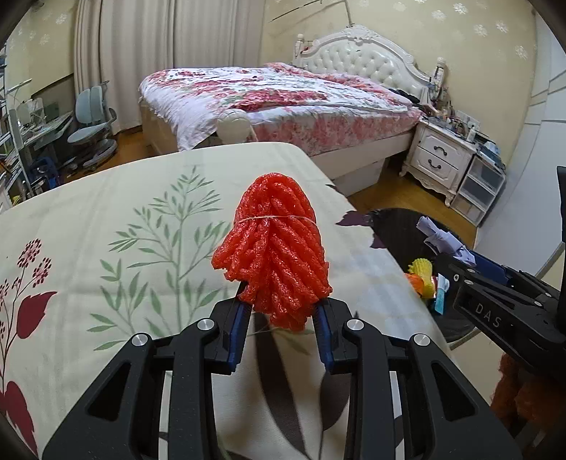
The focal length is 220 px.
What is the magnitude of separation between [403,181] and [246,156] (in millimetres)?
1778

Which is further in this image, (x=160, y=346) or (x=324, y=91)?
(x=324, y=91)

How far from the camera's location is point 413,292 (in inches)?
7.40

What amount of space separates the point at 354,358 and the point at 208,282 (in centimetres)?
13.5

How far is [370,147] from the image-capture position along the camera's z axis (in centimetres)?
115.4

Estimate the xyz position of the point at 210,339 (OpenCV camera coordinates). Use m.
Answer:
(-0.027, 0.040, 0.072)

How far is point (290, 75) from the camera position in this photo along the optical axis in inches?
71.41

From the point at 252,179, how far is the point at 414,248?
1.146ft

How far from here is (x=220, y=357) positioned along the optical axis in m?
0.064

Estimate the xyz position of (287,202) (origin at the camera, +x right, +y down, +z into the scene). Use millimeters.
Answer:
(2, -13, 108)

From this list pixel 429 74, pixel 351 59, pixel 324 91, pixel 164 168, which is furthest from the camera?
pixel 351 59

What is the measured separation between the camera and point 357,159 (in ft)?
3.762

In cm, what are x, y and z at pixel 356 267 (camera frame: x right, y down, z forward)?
(6.9, 3.5, 20.0)

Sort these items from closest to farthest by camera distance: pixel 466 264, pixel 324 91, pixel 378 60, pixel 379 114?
1. pixel 466 264
2. pixel 324 91
3. pixel 379 114
4. pixel 378 60

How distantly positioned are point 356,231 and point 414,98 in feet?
6.595

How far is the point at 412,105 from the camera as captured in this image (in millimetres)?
1421

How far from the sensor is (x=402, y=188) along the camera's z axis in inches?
63.80

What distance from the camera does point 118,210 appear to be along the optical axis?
0.221 metres

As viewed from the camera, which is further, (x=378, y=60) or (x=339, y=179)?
(x=378, y=60)

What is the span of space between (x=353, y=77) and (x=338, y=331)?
214.5 cm

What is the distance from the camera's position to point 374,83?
1494mm

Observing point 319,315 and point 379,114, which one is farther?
point 379,114

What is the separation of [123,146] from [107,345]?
102.10 inches
